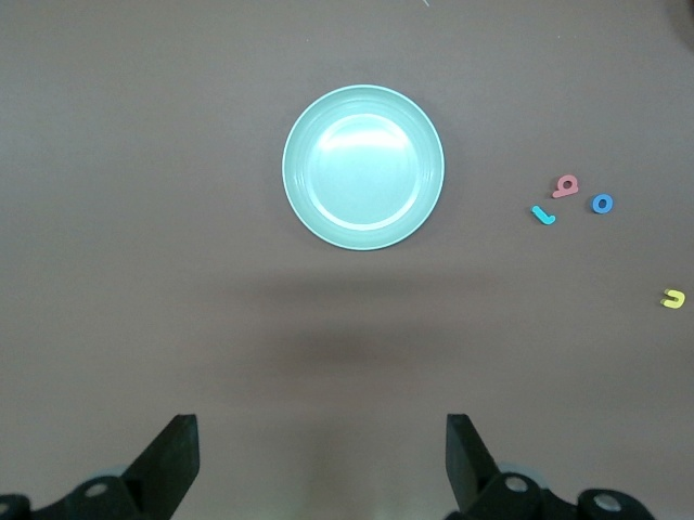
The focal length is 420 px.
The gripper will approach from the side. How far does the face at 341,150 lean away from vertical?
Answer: 89 deg.
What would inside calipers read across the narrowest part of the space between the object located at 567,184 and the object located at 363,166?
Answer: 14.5cm.
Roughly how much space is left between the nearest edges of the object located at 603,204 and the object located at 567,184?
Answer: 2.4cm.
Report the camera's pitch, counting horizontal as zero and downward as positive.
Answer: 80 deg.
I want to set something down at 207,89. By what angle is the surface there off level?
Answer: 0 deg.
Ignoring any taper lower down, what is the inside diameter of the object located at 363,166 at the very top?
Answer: 18.5cm.
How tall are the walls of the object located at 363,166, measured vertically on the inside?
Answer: 1.7cm.
